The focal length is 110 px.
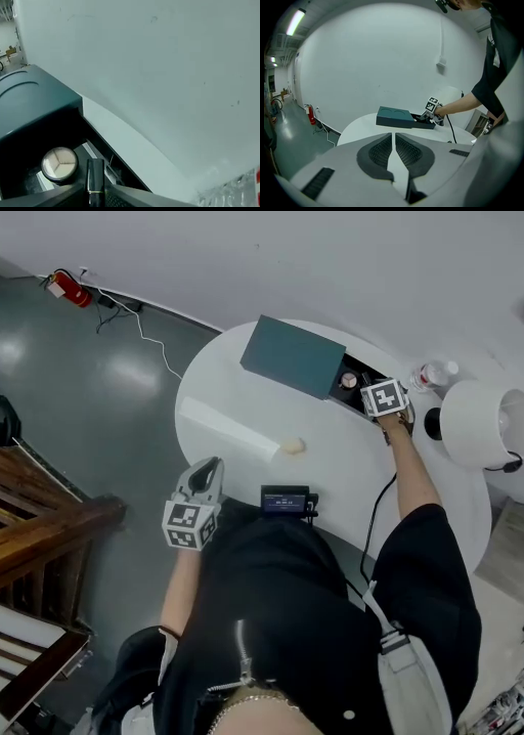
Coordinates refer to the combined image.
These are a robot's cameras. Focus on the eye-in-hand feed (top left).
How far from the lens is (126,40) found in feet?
0.53

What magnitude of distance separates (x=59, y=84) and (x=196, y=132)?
21.2 centimetres

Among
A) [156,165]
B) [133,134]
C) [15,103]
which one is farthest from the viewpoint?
[133,134]

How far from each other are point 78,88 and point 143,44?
0.24 m

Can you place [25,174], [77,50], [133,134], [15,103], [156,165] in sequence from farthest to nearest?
[77,50]
[133,134]
[156,165]
[15,103]
[25,174]

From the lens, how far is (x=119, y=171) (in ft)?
0.36

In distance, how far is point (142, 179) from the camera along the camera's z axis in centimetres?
14.0

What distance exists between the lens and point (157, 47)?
0.14 meters

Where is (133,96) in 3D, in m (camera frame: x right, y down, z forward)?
(0.007, -0.011, 0.188)

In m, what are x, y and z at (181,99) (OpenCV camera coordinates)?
(0.062, -0.006, 0.138)

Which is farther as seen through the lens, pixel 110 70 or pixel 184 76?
pixel 110 70

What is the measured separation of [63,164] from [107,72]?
0.586 ft

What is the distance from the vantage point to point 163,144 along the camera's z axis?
171mm

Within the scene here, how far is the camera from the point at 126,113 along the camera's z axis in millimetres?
212

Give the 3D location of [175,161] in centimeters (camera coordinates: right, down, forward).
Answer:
(7.7, 8.7, 16.1)

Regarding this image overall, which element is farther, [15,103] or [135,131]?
[135,131]

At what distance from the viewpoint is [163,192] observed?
131mm

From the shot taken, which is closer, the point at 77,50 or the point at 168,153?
the point at 168,153

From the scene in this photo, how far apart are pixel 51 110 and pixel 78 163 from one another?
7.5 cm

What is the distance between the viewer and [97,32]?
0.639 ft

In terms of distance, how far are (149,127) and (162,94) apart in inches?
2.41

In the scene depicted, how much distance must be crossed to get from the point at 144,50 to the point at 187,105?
88mm

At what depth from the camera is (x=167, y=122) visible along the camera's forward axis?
158mm
